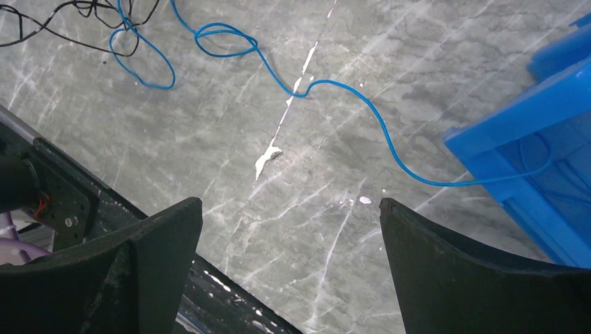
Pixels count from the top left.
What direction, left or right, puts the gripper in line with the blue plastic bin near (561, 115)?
Right.
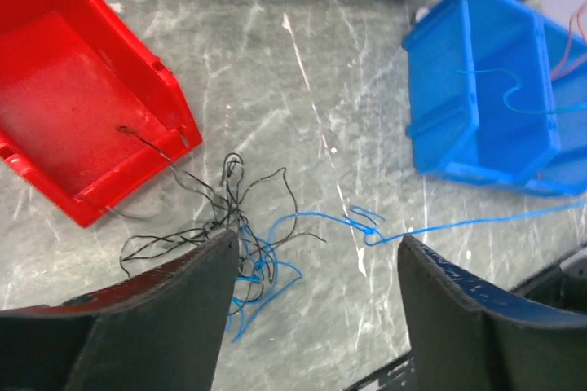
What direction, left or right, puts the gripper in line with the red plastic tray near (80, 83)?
Left.
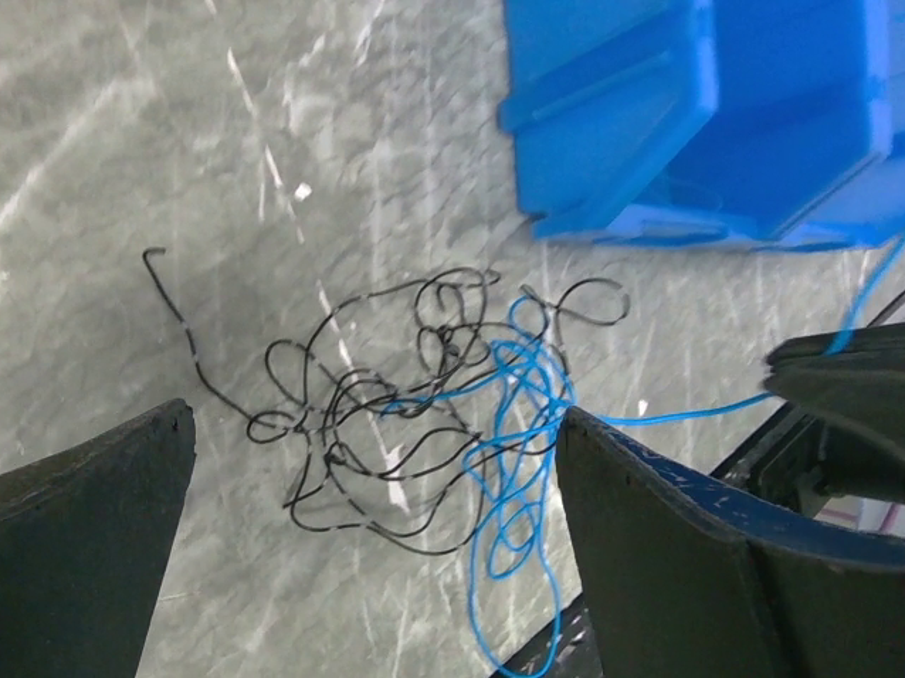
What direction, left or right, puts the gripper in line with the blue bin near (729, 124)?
Right.
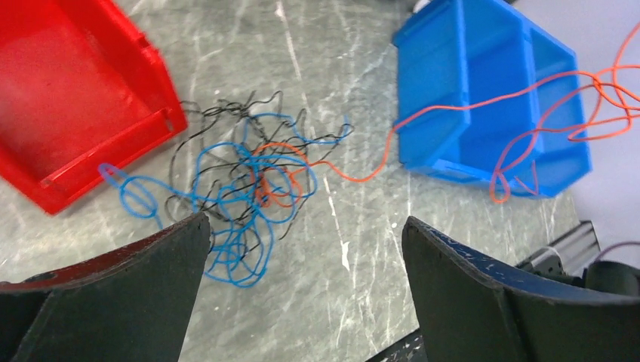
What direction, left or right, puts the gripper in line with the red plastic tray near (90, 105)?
Left.
